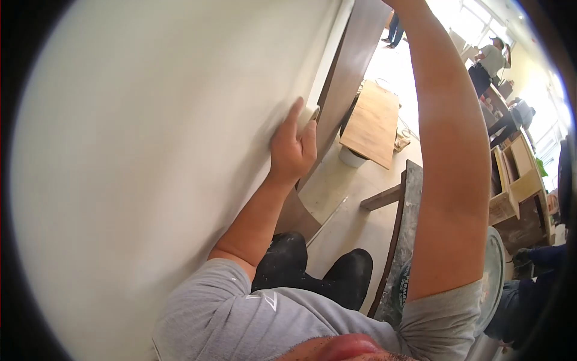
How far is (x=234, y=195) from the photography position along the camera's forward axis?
14.02 inches

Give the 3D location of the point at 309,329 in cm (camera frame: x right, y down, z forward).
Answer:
(2.3, 20.1, 19.2)

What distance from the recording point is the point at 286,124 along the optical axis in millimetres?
292

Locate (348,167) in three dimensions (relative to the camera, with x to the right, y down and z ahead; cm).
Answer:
(36.4, -9.8, 116.6)

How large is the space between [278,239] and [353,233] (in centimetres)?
51.4

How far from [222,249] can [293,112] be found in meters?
0.293

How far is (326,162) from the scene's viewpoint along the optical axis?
1170mm

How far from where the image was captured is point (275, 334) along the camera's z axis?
0.170 m

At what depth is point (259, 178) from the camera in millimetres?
402

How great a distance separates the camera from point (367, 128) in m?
0.782

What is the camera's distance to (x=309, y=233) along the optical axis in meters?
0.972

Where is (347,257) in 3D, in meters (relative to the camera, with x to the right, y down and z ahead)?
(0.212, 0.287, 0.643)

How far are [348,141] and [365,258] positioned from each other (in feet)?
1.599

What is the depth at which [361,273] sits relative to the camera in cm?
57.0

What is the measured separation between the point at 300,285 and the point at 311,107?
0.485 meters

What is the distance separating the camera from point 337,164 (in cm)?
116.0
